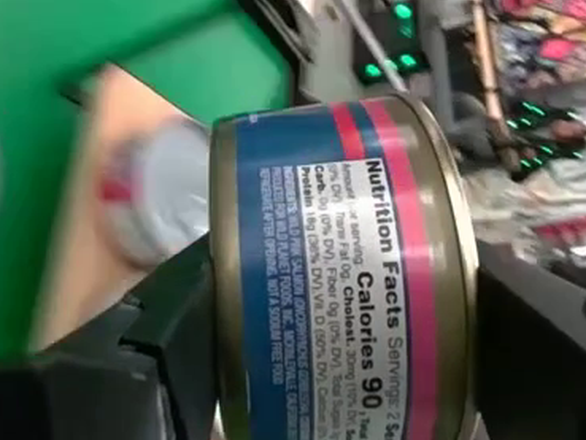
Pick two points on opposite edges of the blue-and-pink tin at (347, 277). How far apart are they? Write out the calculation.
Physical span: about 4.4 cm
Edges: (215, 280), (476, 275)
Span in pixels = sqrt((476 - 215)^2 + (280 - 275)^2) = 261 px
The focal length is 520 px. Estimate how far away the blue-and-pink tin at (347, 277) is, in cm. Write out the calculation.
Depth = focal length * physical span / span in pixels = 520 * 4.4 / 261 = 8.8 cm
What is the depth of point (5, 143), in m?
0.277
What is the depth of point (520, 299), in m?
0.075
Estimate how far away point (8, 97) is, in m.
0.284
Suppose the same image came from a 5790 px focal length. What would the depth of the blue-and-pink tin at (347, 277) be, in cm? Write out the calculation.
Depth = focal length * physical span / span in pixels = 5790 * 4.4 / 261 = 97.6 cm
